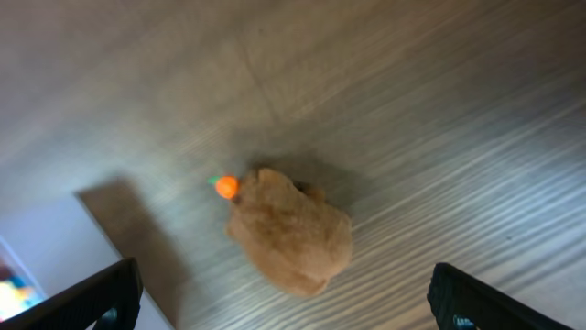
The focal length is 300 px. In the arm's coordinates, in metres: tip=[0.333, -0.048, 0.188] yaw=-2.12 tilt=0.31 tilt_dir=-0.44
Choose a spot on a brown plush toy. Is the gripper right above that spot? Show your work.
Brown plush toy: pixel (289, 229)
Where the gripper would land: (299, 175)
Error right in the image: about -0.005 m
Error up in the image: about -0.028 m
Image right, in the arm's axes = (cos(yaw), sin(yaw)) = (cos(-2.12), sin(-2.12)) = (-0.522, -0.853)
Image up, in the arm's axes = (-sin(yaw), cos(yaw)) = (0.853, -0.522)
Move = error right * image right + error up * image up = -0.005 * (-0.522, -0.853) + (-0.028) * (0.853, -0.522) = (-0.021, 0.019) m
Goal = tip + move = (0.333, -0.048) + (-0.021, 0.019) = (0.312, -0.029) m
Distance to move = sqrt((-0.021)^2 + 0.019^2) = 0.028 m
Lined up (within 0.02 m)? 0.028 >= 0.02, so no
